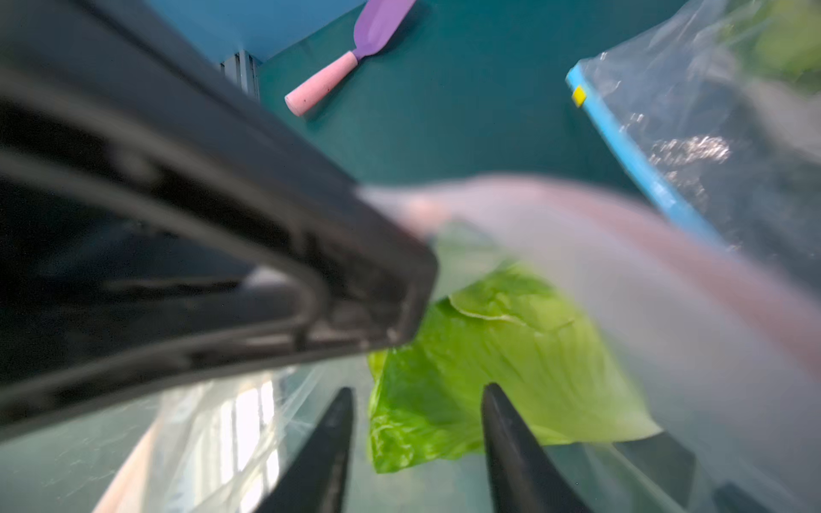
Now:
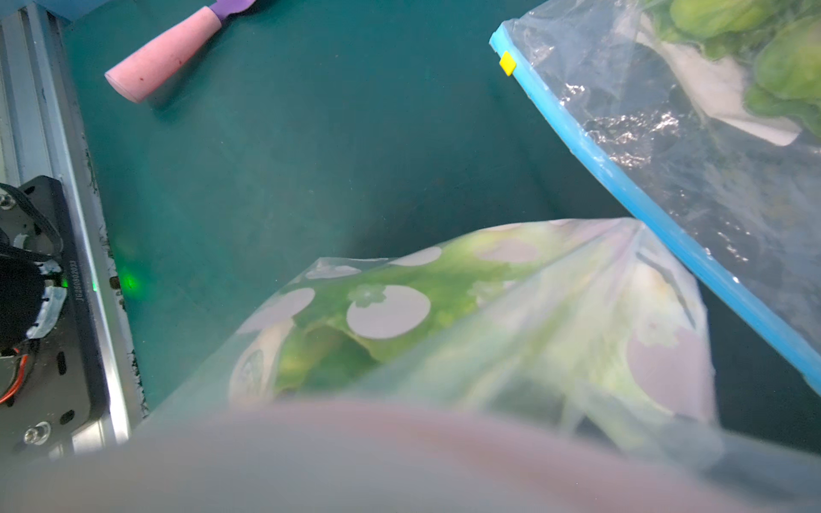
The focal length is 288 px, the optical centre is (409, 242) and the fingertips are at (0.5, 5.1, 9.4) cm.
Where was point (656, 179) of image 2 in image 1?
[704, 196]
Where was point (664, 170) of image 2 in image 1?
[712, 189]
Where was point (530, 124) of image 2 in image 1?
[594, 146]
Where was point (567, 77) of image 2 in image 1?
[630, 107]
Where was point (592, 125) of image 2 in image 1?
[649, 147]
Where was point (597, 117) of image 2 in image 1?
[654, 141]
